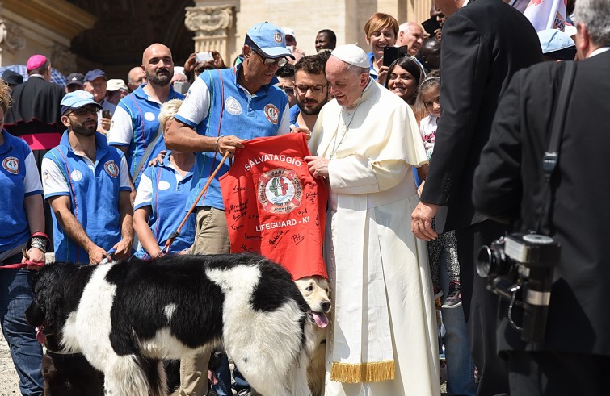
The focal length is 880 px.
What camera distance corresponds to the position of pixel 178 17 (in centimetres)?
2289

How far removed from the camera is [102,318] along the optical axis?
522 cm

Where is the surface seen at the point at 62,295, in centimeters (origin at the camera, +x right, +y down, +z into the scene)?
(-151, 61, 547)

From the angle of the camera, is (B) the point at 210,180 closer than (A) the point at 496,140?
No

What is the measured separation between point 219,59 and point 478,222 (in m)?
6.65

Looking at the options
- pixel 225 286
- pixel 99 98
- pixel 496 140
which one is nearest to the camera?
pixel 496 140

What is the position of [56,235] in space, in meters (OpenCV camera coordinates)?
(-1.89, 0.28, 6.67)

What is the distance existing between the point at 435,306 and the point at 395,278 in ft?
1.10

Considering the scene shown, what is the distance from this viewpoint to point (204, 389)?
19.8 ft

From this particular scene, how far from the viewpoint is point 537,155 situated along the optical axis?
3.31 meters

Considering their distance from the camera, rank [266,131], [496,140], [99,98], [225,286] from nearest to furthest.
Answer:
[496,140] → [225,286] → [266,131] → [99,98]

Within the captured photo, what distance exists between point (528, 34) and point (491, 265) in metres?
1.76

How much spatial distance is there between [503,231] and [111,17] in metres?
20.2

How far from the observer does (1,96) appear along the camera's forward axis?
21.7 ft

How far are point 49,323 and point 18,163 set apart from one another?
164 cm

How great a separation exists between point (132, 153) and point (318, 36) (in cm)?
400

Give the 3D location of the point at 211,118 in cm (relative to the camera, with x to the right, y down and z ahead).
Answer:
(-63, -54, 593)

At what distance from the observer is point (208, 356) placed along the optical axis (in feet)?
19.4

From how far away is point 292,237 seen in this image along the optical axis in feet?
18.4

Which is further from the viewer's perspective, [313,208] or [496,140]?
[313,208]

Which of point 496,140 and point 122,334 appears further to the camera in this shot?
point 122,334

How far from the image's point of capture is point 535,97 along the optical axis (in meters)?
3.30

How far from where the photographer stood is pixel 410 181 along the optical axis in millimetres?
5648
